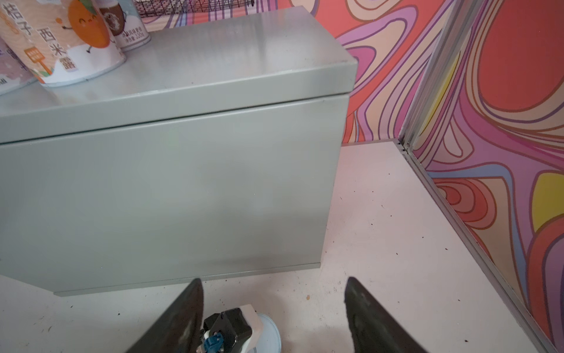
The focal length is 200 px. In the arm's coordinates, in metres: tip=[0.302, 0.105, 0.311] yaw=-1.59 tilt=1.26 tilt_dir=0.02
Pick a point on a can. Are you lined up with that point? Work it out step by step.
Can: at (57, 34)
Going straight down, the gripper lands: below the picture
Error right in the picture ~ -0.152 m
Error up in the picture ~ 0.149 m
Picture right, in the arm's axes = (cos(yaw), sin(yaw)) = (cos(-1.59), sin(-1.59)) = (-0.019, -1.000)
Picture up, in the arm's axes = (-sin(yaw), cos(yaw)) = (1.000, -0.019)
Move = error right * picture right + error up * picture up = -0.152 * (-0.019, -1.000) + 0.149 * (1.000, -0.019) = (0.152, 0.149) m
New position = tip + move = (0.302, 0.105) + (0.152, 0.149) = (0.454, 0.254) m
Distance to move = sqrt(0.152**2 + 0.149**2) = 0.213 m
Lined up (within 0.02 m)? 0.213 >= 0.02, so no
